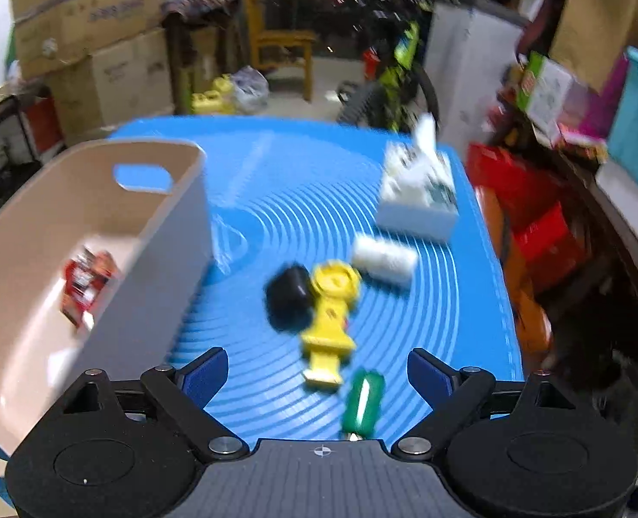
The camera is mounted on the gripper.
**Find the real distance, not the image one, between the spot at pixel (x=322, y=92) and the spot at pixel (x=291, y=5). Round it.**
128 centimetres

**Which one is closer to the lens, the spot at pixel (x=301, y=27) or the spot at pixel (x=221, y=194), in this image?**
The spot at pixel (x=221, y=194)

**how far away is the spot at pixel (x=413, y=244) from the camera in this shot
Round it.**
36 centimetres

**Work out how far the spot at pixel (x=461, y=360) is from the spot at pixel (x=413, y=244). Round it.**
15 centimetres

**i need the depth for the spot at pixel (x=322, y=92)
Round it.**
199 centimetres

